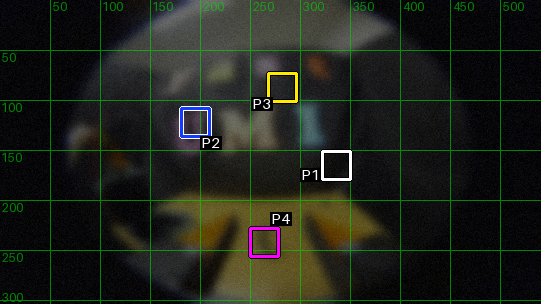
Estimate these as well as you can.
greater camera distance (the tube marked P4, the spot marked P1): the spot marked P1
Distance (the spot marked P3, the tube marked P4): 99.8 centimeters
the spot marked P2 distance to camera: 83.4 centimeters
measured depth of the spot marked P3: 86.0 centimeters
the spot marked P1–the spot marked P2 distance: 102.4 centimeters
